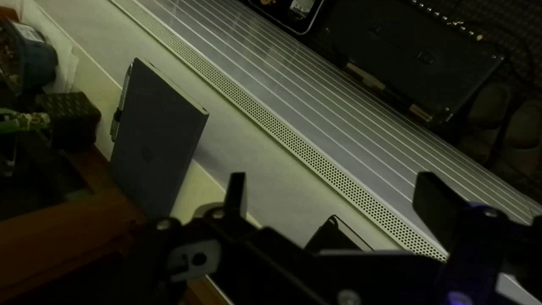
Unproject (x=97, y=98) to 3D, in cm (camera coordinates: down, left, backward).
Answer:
(-9.1, 29.0, -51.5)

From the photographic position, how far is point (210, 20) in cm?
87.5

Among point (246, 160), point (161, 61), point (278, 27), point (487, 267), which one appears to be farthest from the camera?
point (278, 27)

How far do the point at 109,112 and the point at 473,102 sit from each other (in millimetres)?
1124

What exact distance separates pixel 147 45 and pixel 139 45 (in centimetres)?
2.2

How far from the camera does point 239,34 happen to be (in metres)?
0.91

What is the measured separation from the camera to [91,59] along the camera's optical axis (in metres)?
0.50

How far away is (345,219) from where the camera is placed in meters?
0.48

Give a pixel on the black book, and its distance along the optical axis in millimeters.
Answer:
(334, 236), 285 millimeters

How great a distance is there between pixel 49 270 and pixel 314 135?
43.7 cm

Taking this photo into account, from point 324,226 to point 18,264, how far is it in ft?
1.18

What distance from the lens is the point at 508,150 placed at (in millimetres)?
1068

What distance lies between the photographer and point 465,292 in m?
0.07

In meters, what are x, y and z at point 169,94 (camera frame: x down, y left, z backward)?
(-0.075, 0.133, -0.400)

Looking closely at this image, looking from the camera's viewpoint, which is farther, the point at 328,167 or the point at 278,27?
the point at 278,27

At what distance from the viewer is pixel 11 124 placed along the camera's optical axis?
1.458 ft

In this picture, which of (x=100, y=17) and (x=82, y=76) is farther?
(x=100, y=17)

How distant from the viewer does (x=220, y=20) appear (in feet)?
3.06
